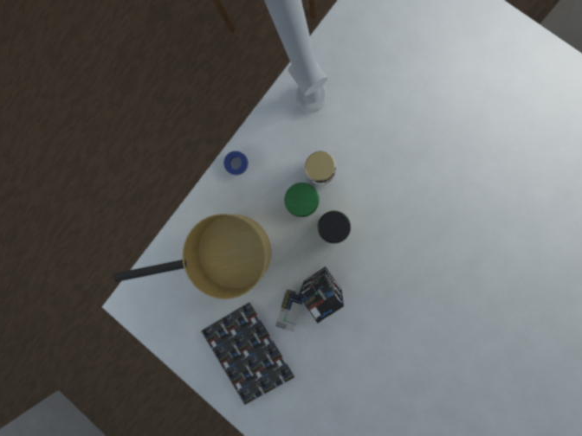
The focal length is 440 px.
**quick check: the surface at (231, 333) or the jar located at (320, 168) closer to cam?**
the jar located at (320, 168)

**How far is the surface at (321, 313) from me, looking through this camera? A rough figure will do.**
roughly 916 mm

**How far is the box located at (289, 310) from the pot located at (218, 257)? A rough figure will do.**
roughly 230 mm

**The surface at (548, 255) and the jar located at (320, 168): distance? A rough figure will do.**
roughly 566 mm

**How much distance separates the camera from the pot located at (218, 257)? A rough figure will do.**
roughly 1123 mm

**How much farther from the camera is the surface at (189, 398) than the box located at (289, 310)? A rough figure will do.**
roughly 1059 mm

**What's the 3D distance the surface at (231, 333) to the surface at (356, 291)? A rough figure will do.**
roughly 334 mm

**Give the depth of the surface at (230, 221) relative to the camera. A rough figure will do.**
roughly 1118 mm

